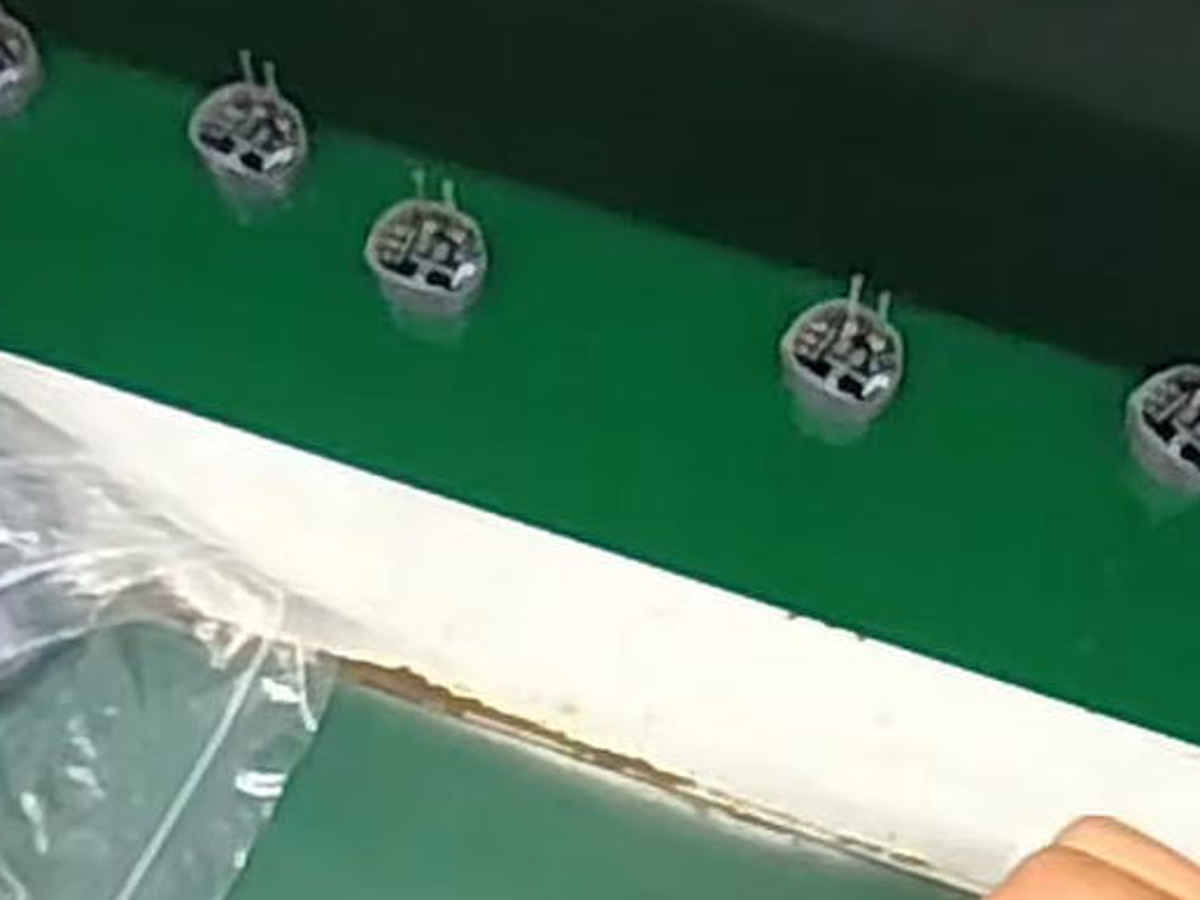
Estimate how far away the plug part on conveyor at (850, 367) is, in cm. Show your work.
Edge pixels: (851, 277), (850, 438)
Real span ~ 4.0 cm
Span in pixels = sqrt((851 - 850)**2 + (438 - 277)**2) = 161 px
Focal length ~ 1790 px
Distance from the camera = focal length * real span / span in pixels = 1790 * 4.0 / 161 = 44.5 cm
